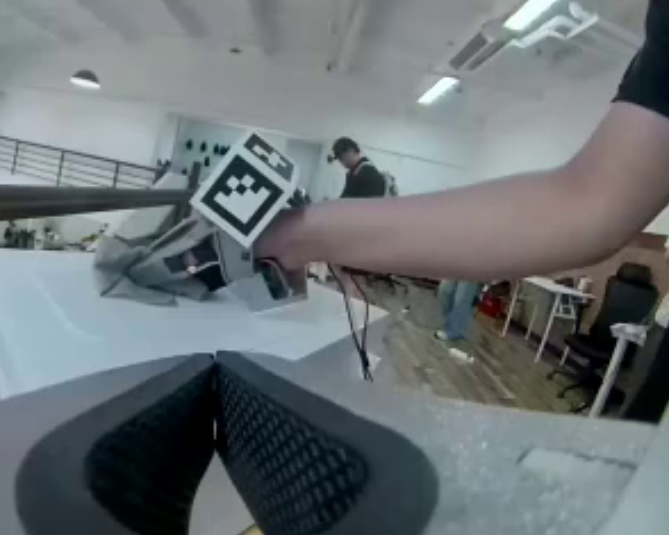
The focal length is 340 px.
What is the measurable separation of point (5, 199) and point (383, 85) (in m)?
5.317

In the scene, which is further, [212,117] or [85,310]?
[212,117]

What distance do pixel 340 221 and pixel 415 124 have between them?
5366 mm

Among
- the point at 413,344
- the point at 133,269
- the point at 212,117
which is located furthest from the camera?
the point at 212,117

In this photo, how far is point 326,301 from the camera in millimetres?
499

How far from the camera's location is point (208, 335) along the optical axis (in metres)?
0.295

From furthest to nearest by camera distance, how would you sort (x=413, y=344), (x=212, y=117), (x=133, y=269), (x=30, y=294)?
1. (x=212, y=117)
2. (x=413, y=344)
3. (x=133, y=269)
4. (x=30, y=294)

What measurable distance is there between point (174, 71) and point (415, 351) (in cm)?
482.3

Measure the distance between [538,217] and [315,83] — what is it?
5.153m

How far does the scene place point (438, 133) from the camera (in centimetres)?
517.7

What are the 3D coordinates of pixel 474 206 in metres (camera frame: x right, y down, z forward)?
(0.117, -0.046, 0.292)

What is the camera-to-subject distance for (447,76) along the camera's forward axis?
3880 mm

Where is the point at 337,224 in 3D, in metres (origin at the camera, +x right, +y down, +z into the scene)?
(0.004, -0.036, 0.301)

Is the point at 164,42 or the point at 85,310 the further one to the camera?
the point at 164,42

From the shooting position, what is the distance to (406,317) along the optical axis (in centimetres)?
440.7

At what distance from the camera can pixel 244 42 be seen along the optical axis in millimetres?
4303

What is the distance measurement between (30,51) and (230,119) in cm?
390.3

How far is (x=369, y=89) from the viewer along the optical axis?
16.003 ft

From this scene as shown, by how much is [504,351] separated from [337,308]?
12.652 feet

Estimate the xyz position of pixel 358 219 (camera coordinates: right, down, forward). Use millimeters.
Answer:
(21, -40, 299)

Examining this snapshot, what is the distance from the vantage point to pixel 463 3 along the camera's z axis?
3144 mm

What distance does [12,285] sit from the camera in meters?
0.231
